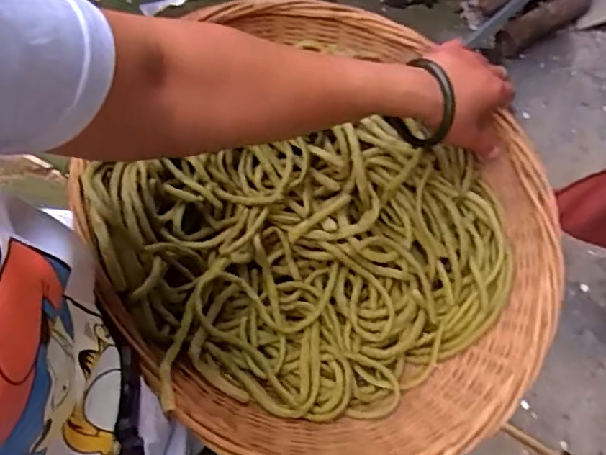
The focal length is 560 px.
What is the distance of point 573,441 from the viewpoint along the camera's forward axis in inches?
54.60

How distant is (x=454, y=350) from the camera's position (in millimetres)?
525

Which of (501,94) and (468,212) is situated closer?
(501,94)

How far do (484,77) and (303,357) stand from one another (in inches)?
11.62

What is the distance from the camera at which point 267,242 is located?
0.55 m

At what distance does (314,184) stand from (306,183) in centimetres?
1.2

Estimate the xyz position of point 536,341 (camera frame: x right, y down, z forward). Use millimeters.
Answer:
(191, 93, 477)

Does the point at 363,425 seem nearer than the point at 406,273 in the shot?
Yes

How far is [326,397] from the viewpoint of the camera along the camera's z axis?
1.639 feet

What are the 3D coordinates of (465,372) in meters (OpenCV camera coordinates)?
(0.142, 0.127, 0.506)

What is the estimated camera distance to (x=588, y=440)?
54.66 inches

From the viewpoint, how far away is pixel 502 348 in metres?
0.50

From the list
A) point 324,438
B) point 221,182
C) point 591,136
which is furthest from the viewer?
point 591,136

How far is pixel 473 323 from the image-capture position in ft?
1.73

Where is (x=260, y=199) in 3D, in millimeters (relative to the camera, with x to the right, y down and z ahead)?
(-42, -28, 535)

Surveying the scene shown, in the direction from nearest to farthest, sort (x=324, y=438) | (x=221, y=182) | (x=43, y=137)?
(x=43, y=137) → (x=324, y=438) → (x=221, y=182)

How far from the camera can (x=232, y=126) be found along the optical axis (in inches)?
14.40

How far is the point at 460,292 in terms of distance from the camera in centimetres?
53.5

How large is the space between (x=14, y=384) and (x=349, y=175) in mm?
403

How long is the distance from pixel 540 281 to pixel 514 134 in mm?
132

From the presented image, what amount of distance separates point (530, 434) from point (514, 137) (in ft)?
3.65

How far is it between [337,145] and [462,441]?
0.933ft

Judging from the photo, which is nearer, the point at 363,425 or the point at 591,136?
the point at 363,425
